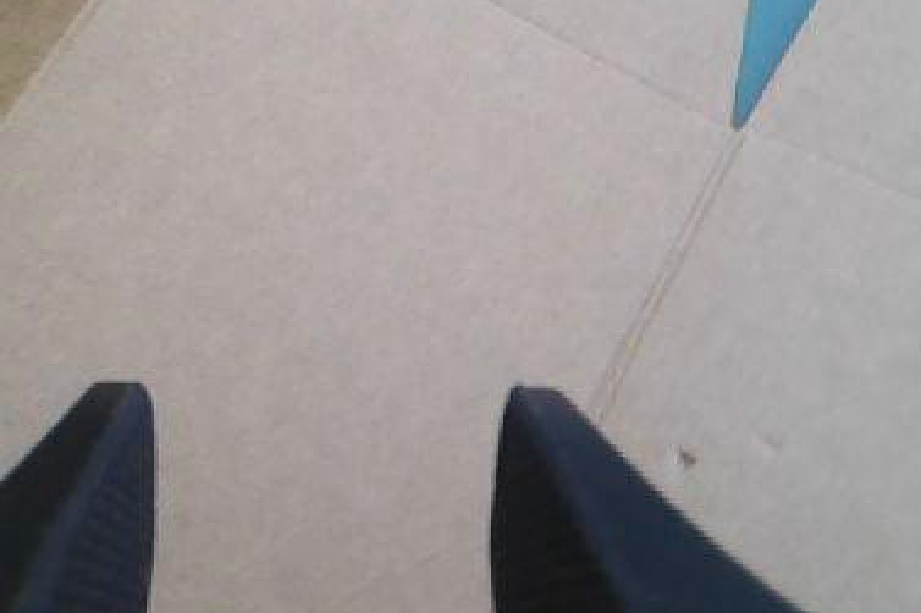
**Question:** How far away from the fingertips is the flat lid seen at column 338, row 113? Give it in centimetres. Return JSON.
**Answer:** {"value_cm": 25.3}

